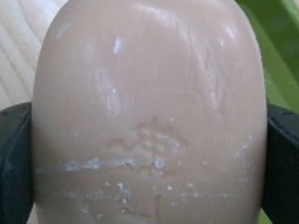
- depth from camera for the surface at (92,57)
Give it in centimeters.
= 7.9
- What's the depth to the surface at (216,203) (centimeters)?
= 8.3
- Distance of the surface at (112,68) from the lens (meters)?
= 0.079
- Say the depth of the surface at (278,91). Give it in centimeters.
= 19.8
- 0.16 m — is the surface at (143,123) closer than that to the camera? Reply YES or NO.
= YES
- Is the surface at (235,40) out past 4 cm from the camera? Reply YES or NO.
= YES
